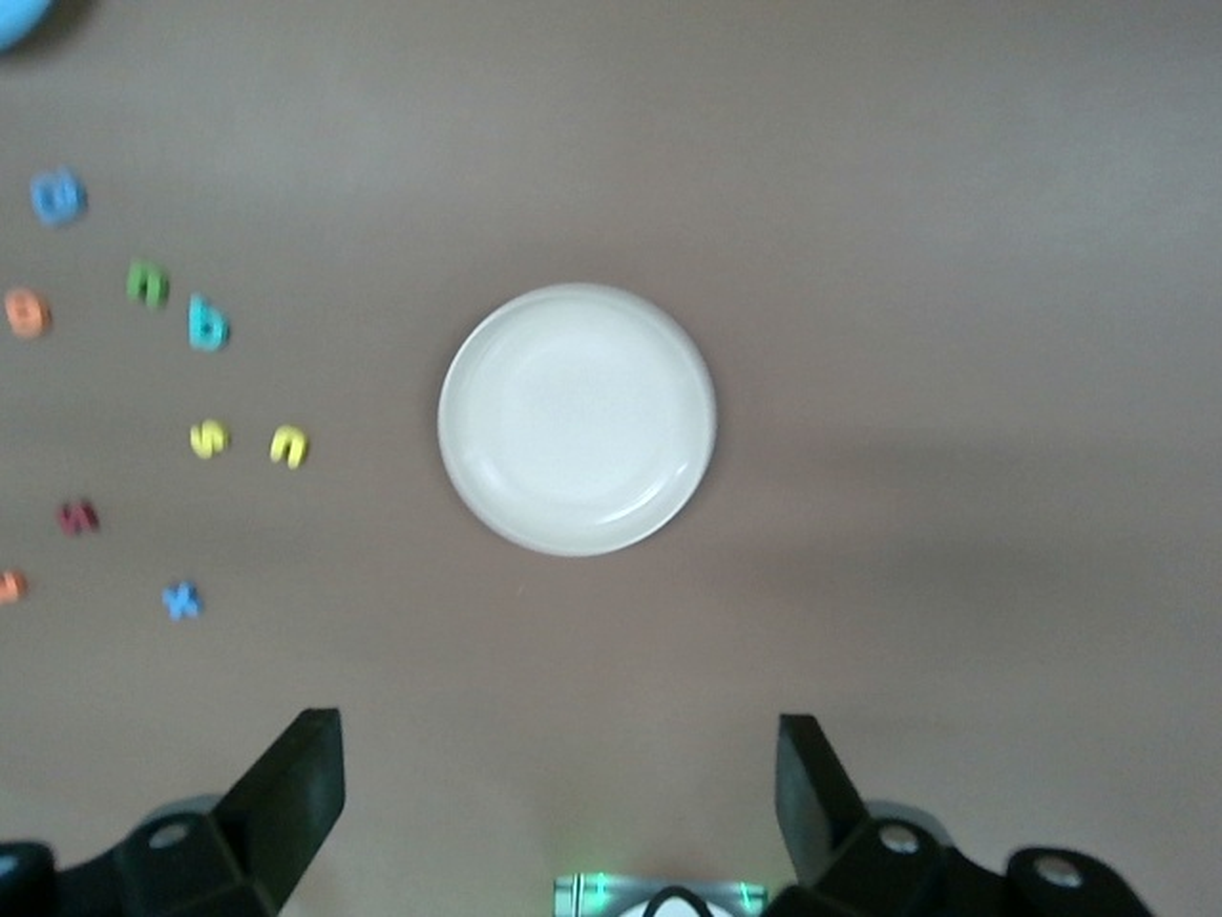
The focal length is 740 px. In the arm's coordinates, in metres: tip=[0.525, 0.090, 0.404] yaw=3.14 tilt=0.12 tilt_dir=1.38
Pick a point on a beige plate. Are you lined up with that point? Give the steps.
Beige plate: pixel (575, 419)
Going straight down, the gripper lands at: (608, 414)
Gap right in the picture ≈ -0.025 m
Gap up in the picture ≈ -0.004 m
Picture right, in the arm's axes = (cos(yaw), sin(yaw)) = (cos(3.14), sin(3.14)) = (-1.000, 0.002)
Picture up, in the arm's axes = (-sin(yaw), cos(yaw)) = (-0.002, -1.000)
Move = gap right × picture right + gap up × picture up = -0.025 × (-1.000, 0.002) + (-0.004) × (-0.002, -1.000) = (0.025, 0.004) m
Target = tip + move = (0.525, 0.090) + (0.025, 0.004) = (0.550, 0.094) m
Distance to move = √(0.025² + 0.004²) = 0.025 m
Lined up (within 0.02 m)? 0.025 ≥ 0.02, so no
